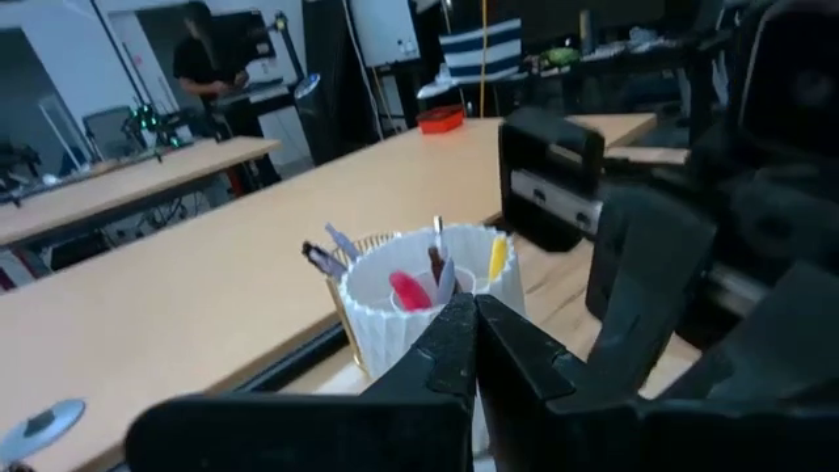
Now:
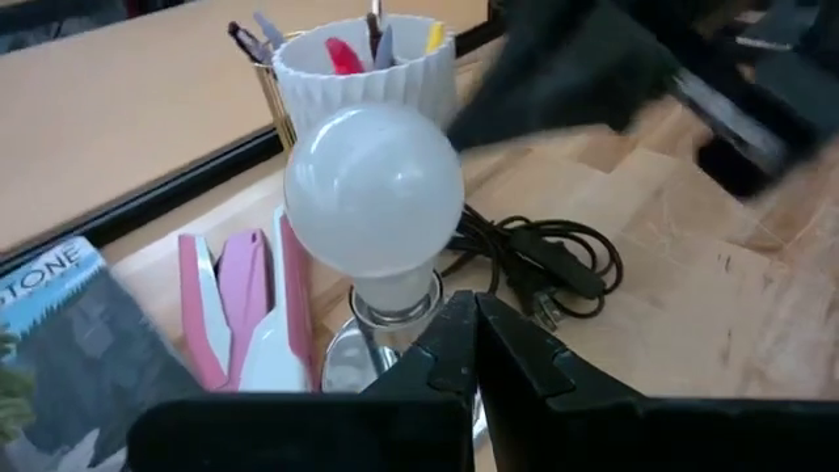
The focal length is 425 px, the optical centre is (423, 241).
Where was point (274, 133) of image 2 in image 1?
[340, 328]
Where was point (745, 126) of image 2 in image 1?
out of view
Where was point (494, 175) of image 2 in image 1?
hidden
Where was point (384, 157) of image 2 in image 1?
out of view
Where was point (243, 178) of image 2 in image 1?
[311, 378]
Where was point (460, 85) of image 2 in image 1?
[525, 260]
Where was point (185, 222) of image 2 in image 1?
hidden
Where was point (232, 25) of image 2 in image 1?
[306, 245]
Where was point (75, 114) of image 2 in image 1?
[172, 302]
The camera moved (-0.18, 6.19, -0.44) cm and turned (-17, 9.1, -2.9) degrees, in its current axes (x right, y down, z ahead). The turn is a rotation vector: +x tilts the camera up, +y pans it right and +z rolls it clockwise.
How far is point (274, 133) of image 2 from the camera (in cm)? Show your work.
In image 1: (340, 328)
Lens distortion: small
With the camera's turn undone = (340, 328) rotated by (17, -9.1, 2.9) degrees = (267, 195)
Parallax in y = 195 - 133 = 62 px
Pixels from centre = 195 - 241 = -46 px
Depth = (focal length × move down - pixels from centre × move ahead) / parallax = (425 × 6.19 - (-46) × (-0.44)) / 62 = (2630.75 - 20.24) / 62 = 2610.51 / 62 = 42.1 cm
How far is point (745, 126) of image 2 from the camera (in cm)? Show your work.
In image 1: out of view, so can't triangulate
Depth ≈ 15.1 cm
